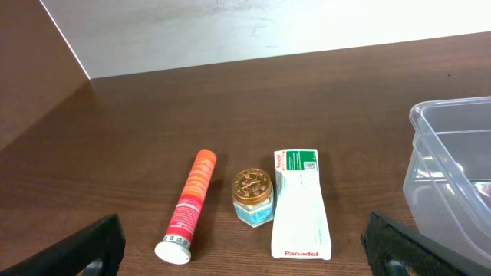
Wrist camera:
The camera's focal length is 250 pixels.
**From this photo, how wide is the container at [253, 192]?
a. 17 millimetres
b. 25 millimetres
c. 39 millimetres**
c.

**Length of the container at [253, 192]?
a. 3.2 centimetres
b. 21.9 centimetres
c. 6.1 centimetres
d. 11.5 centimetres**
c.

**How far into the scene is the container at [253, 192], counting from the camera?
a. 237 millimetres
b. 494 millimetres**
a.

